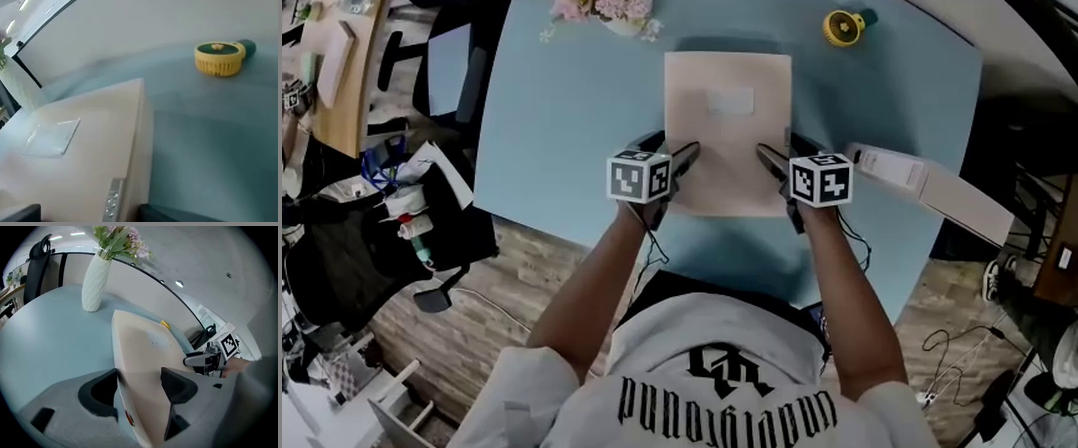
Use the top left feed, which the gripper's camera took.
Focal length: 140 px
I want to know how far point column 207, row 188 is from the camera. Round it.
12 cm
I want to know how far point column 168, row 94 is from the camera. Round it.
25 cm
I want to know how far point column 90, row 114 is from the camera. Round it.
13 cm
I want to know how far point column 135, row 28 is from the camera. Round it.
43 cm
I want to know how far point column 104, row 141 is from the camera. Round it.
11 cm
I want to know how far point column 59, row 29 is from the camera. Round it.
48 cm
